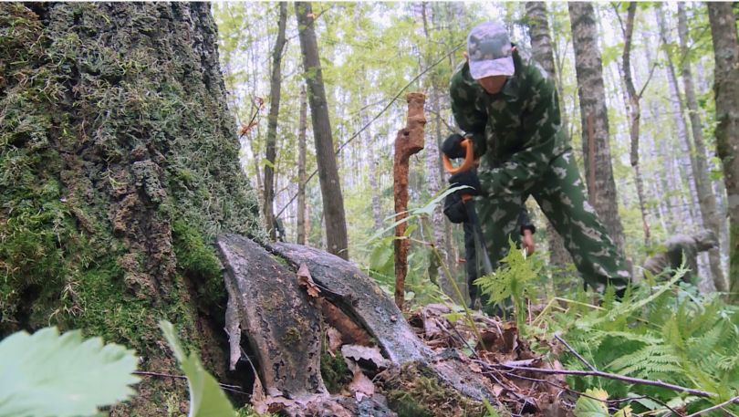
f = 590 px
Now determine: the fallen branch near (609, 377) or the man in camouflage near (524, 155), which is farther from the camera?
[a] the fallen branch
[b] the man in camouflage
b
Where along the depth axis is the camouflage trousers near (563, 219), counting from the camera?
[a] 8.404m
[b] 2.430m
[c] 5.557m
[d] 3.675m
b
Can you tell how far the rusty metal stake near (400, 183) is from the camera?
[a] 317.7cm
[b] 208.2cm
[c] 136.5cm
c
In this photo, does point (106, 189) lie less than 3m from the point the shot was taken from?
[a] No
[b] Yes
b
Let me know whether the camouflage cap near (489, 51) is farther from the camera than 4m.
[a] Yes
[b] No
b
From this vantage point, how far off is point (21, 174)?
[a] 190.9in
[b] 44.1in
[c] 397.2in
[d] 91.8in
b
